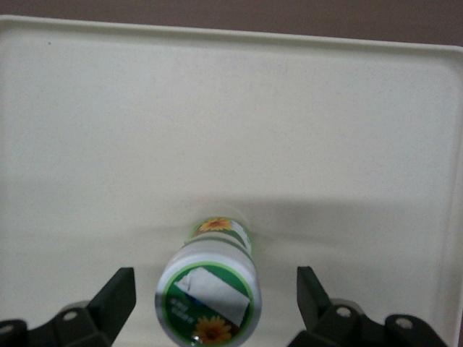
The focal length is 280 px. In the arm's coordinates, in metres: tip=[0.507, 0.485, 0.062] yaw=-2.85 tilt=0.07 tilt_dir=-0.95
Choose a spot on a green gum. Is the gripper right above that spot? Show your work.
Green gum: pixel (211, 293)
Spot straight below the gripper: (217, 269)
Offset right in the image ~ -0.001 m
Offset up in the image ~ -0.002 m
Image right, in the arm's axes = (cos(yaw), sin(yaw)) = (cos(-2.85), sin(-2.85)) = (-0.958, -0.287)
Image up, in the arm's axes = (-sin(yaw), cos(yaw)) = (0.287, -0.958)
Move = offset right * image right + offset up * image up = -0.001 * (-0.958, -0.287) + (-0.002) * (0.287, -0.958) = (0.000, 0.002) m
Goal = tip + move = (0.507, 0.485) + (0.000, 0.002) = (0.507, 0.487) m
Length of the move = sqrt(0.000**2 + 0.002**2) = 0.002 m
Lined up (within 0.02 m)? 0.002 < 0.02, so yes
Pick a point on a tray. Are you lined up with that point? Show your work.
Tray: pixel (347, 130)
Spot straight below the gripper: (217, 269)
Offset right in the image ~ 0.095 m
Offset up in the image ~ 0.081 m
Image right, in the arm's axes = (cos(yaw), sin(yaw)) = (cos(-2.85), sin(-2.85)) = (-0.958, -0.287)
Image up, in the arm's axes = (-sin(yaw), cos(yaw)) = (0.287, -0.958)
Move = offset right * image right + offset up * image up = 0.095 * (-0.958, -0.287) + 0.081 * (0.287, -0.958) = (-0.068, -0.105) m
Goal = tip + move = (0.507, 0.485) + (-0.068, -0.105) = (0.439, 0.380) m
Length of the move = sqrt((-0.068)**2 + (-0.105)**2) = 0.125 m
Lined up (within 0.02 m)? 0.125 >= 0.02, so no
